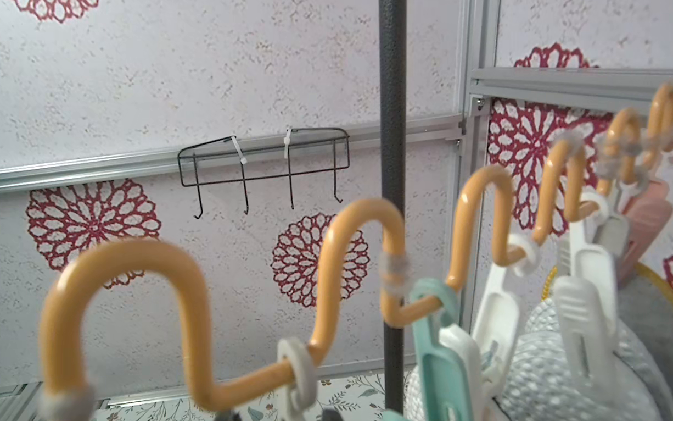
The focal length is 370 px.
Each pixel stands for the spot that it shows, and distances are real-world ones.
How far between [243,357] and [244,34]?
0.519 meters

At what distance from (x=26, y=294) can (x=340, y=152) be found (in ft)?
1.891

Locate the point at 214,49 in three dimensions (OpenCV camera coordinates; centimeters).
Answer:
(-17.4, -21.0, 50.3)

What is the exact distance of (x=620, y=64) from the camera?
382mm

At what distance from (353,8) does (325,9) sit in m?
0.038

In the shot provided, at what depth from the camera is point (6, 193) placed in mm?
496

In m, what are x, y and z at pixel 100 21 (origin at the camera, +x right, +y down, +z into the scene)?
(-0.321, -0.239, 0.461)

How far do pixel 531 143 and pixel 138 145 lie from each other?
537 mm

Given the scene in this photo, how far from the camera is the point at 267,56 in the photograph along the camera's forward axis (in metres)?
0.521

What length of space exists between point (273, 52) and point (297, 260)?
0.310 metres

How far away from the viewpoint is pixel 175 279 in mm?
72

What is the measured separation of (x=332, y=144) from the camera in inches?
21.85

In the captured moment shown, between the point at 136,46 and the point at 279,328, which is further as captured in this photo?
the point at 279,328

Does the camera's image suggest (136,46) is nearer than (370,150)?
Yes

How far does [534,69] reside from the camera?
46.9cm

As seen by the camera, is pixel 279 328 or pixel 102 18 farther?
pixel 279 328

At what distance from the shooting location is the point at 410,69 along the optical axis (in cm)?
56.9

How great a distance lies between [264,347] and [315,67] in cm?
46.5

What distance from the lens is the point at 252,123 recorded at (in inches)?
21.41

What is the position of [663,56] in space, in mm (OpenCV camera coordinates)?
(259, -115, 348)

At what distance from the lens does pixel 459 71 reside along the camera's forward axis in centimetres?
58.0

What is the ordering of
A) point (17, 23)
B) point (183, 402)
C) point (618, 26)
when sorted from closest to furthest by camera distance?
1. point (618, 26)
2. point (17, 23)
3. point (183, 402)

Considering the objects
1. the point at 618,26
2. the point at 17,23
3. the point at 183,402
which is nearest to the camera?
the point at 618,26
